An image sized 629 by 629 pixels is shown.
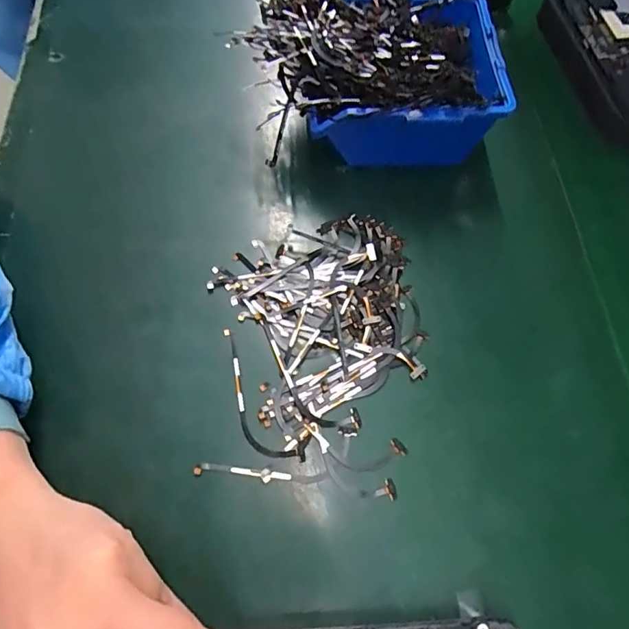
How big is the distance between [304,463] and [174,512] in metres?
0.072

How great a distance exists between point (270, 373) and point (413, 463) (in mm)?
95

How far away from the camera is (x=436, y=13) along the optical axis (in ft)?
1.159

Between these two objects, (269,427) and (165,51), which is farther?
(165,51)

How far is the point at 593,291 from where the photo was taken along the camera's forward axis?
33.9cm

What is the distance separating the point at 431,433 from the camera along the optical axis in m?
0.280

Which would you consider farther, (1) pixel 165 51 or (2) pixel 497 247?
(1) pixel 165 51

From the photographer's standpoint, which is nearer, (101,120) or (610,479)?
(610,479)

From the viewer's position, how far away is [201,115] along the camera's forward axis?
0.360 m

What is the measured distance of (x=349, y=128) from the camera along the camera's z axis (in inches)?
12.15

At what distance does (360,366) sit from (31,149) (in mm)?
290

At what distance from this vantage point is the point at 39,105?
381 millimetres

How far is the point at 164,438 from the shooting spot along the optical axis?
27.6cm

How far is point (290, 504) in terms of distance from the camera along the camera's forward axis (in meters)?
0.264

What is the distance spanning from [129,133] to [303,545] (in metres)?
0.321

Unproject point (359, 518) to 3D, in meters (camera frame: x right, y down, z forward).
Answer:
(0.024, 0.109, 0.264)

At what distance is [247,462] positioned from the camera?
26.8cm

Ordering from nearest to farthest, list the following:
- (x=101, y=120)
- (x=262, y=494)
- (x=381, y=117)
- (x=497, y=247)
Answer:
1. (x=262, y=494)
2. (x=381, y=117)
3. (x=497, y=247)
4. (x=101, y=120)

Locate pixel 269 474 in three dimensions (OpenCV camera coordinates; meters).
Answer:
(-0.024, 0.086, 0.266)

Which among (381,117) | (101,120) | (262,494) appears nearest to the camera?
(262,494)

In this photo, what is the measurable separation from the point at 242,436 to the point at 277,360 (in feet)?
0.156

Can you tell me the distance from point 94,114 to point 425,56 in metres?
0.255

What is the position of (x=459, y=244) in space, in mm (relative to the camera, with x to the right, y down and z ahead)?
(100, -48, 340)
